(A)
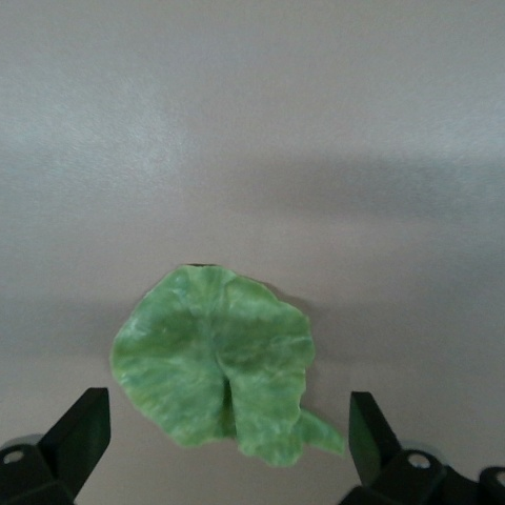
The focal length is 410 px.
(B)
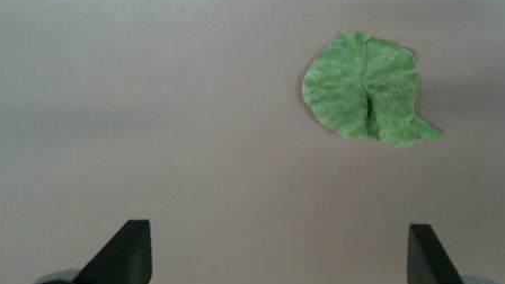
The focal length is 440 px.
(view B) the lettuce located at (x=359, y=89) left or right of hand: Right
